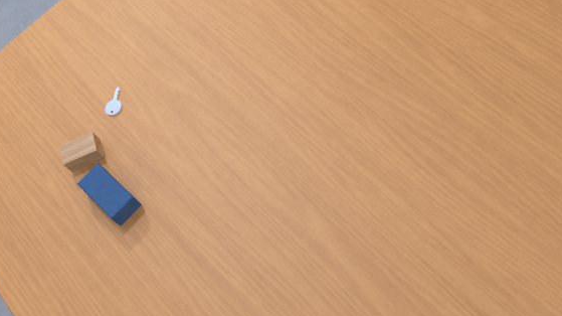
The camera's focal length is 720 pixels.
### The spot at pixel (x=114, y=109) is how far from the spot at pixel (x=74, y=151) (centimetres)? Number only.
8.7

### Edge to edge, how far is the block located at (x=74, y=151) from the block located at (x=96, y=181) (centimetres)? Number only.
2.2

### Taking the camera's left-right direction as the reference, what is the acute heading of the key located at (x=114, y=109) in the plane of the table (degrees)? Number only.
76

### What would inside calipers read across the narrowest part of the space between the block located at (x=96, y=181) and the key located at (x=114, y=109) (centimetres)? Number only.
8.9

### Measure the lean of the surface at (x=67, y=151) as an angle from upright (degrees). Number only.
90

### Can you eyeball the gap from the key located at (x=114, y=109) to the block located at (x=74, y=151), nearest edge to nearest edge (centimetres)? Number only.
3.9

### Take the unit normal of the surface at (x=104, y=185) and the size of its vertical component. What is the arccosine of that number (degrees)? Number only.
0

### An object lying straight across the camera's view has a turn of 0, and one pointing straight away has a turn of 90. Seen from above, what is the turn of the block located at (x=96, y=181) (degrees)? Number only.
44

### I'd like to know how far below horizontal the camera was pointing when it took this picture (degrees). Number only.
61

